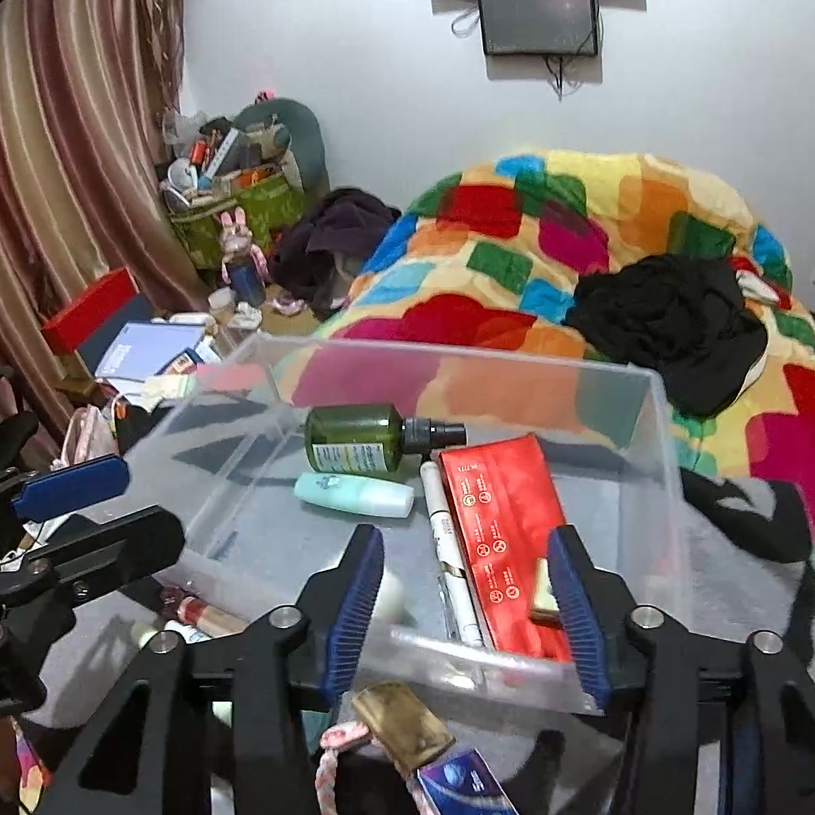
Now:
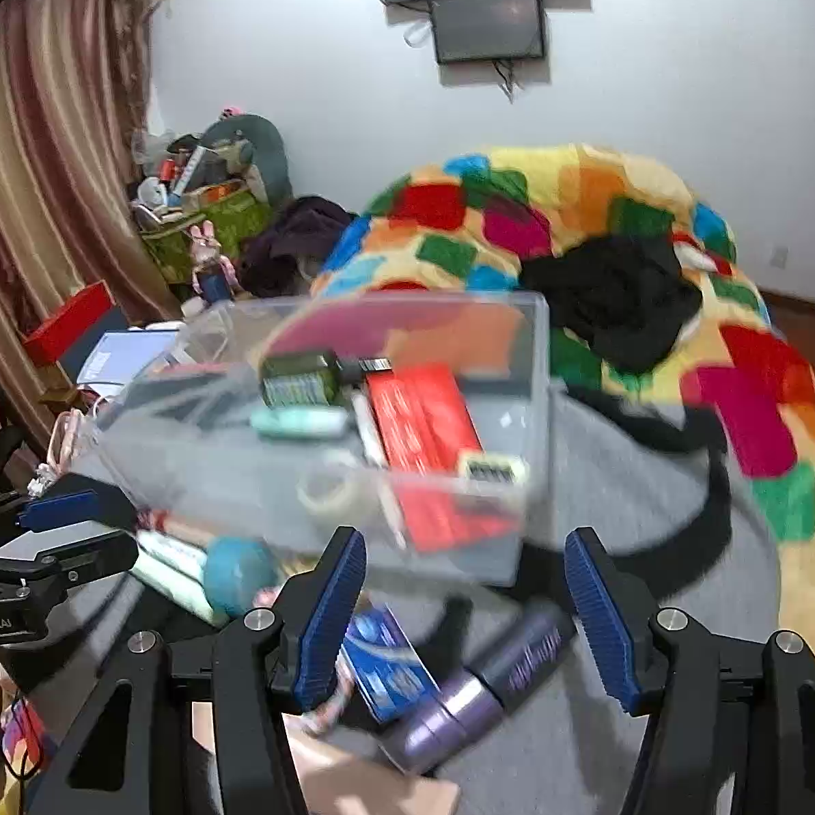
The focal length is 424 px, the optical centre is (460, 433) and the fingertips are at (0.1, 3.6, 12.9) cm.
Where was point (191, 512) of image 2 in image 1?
[226, 603]
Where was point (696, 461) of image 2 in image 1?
[790, 568]
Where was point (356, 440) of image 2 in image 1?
[425, 526]
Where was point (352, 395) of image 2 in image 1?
[421, 469]
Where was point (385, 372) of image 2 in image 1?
[461, 445]
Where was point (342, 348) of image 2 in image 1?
[406, 402]
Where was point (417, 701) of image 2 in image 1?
out of view
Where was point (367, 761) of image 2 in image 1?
out of view
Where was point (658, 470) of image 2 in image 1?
[752, 576]
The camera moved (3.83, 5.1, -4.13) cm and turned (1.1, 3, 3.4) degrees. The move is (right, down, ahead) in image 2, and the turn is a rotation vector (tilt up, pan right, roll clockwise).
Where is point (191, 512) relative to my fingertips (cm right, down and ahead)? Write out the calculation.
Same point in image 1: (226, 603)
Lens distortion: too large to triangulate
Depth by eye: about 20.5 cm
Right of the camera: about -15.5 cm
Down from the camera: about 4.5 cm
Offset = (right, down, depth) - fingertips = (-15.5, 4.5, 20.5) - (0.1, 3.6, 12.9) = (-15.6, 0.9, 7.6) cm
Between the fingers? no
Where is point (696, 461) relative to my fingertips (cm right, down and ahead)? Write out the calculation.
Same point in image 1: (790, 568)
Lens distortion: too large to triangulate
Depth by eye: about 22.2 cm
Right of the camera: about 13.9 cm
Down from the camera: about 1.7 cm
Offset = (right, down, depth) - fingertips = (13.9, 1.7, 22.2) - (0.1, 3.6, 12.9) = (13.8, -1.9, 9.3) cm
Between the fingers? no
